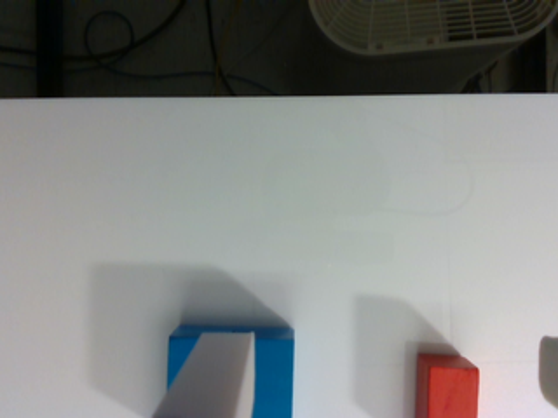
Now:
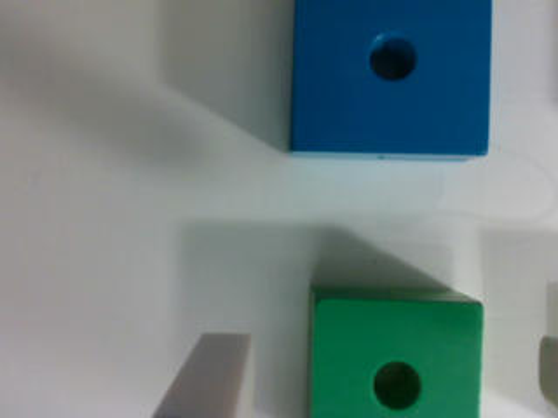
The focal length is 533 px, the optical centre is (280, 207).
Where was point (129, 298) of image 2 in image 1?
out of view
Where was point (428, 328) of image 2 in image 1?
out of view
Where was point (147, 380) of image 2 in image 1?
out of view
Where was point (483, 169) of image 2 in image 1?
out of view
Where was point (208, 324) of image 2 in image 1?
out of view
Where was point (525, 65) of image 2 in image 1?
[334, 374]
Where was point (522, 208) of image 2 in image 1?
out of view
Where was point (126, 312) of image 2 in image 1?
out of view
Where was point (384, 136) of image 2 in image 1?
out of view
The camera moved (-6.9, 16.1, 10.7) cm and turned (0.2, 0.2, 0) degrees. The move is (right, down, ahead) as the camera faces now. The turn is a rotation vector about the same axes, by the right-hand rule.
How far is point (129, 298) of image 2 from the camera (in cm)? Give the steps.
Match in image 1: out of view, so can't triangulate
Depth by eye ≈ 22.0 cm
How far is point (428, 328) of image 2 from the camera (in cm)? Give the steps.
Match in image 1: out of view, so can't triangulate
Depth by eye ≈ 19.1 cm
